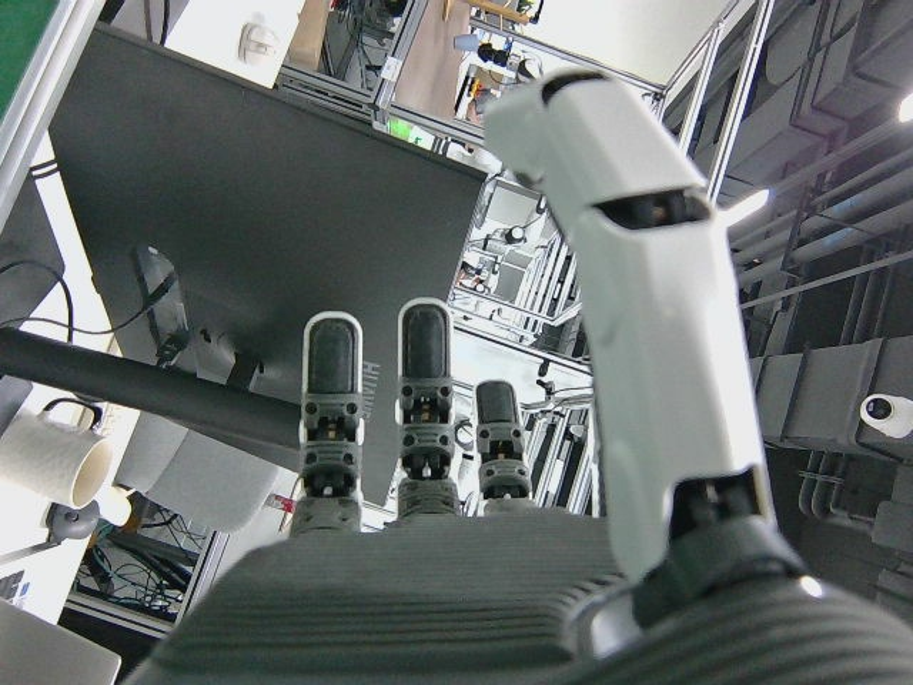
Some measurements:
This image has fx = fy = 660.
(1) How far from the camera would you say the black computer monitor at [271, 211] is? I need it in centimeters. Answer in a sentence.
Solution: The camera is 46.8 cm from the black computer monitor at [271, 211].
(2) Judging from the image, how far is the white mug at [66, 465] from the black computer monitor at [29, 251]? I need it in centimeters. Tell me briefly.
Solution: Best guess: 23.5 cm.
